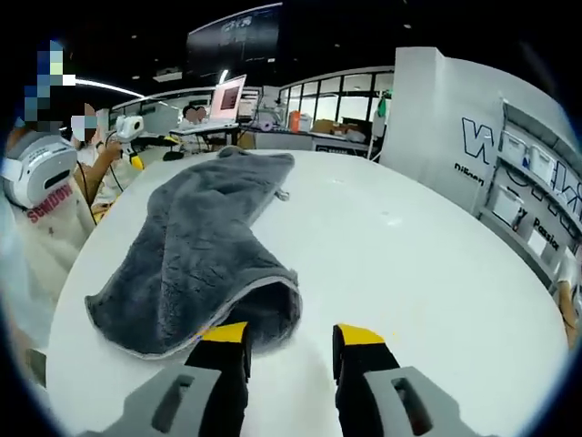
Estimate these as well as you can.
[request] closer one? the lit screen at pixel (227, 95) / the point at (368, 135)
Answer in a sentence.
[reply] Checking the lit screen at pixel (227, 95) against the point at (368, 135), the one with less depth is the lit screen at pixel (227, 95).
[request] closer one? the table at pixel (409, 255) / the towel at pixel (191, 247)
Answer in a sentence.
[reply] Checking the table at pixel (409, 255) against the towel at pixel (191, 247), the one with less depth is the towel.
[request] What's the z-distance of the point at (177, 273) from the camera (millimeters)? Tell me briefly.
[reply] The depth of the point at (177, 273) is 163 millimeters.
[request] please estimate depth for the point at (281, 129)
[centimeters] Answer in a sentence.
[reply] The range from the camera to the point at (281, 129) is 213.8 centimeters.
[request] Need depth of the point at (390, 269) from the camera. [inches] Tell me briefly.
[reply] The depth of the point at (390, 269) is 9.2 inches.
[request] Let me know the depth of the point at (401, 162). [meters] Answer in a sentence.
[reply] From the lens, the point at (401, 162) is about 2.241 meters away.
